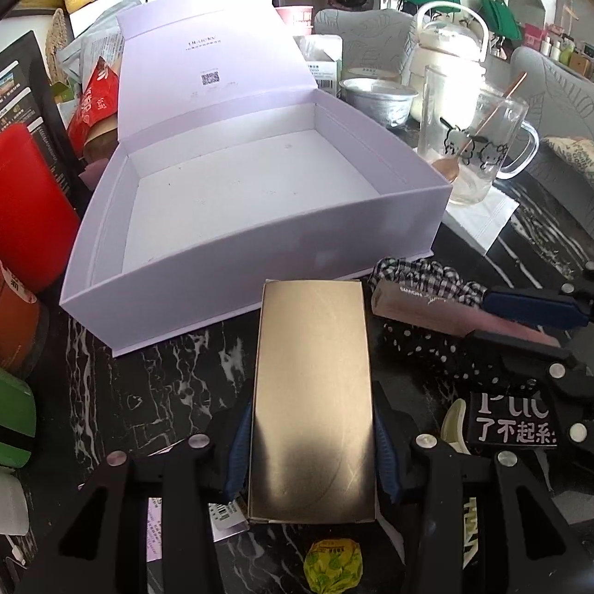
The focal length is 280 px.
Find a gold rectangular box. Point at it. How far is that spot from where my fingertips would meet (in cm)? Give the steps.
Where the fingertips would meet: at (308, 387), depth ≈ 13.1 cm
Gold rectangular box: at (311, 473), depth ≈ 8.5 cm
Ahead = object depth - fingertip depth = 8.5 - 13.1 = -4.6 cm
Right of the fingertips ≈ 0.1 cm
Down from the fingertips ≈ 1.9 cm
Straight-line distance = √(ahead² + right² + down²) = √((-4.6)² + 0.1² + 1.9²) = 5.0 cm
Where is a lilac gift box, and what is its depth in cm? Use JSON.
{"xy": [239, 176], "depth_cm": 23.2}
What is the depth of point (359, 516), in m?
0.08
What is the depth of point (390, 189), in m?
0.19
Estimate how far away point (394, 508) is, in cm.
10.6
